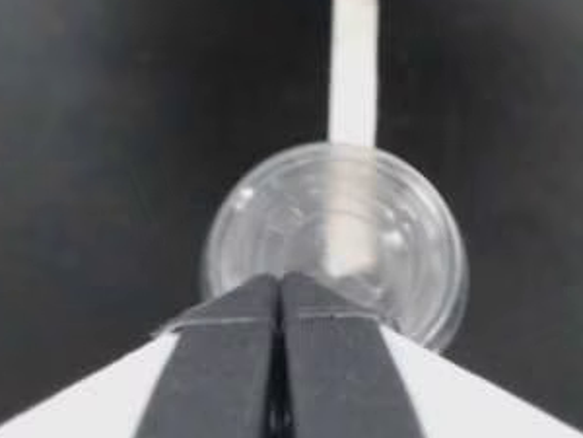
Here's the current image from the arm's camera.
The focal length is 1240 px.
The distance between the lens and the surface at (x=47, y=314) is 0.238 metres.
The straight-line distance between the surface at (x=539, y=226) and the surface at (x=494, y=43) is 0.042 metres.
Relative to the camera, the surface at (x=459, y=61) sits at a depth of 0.260 metres.
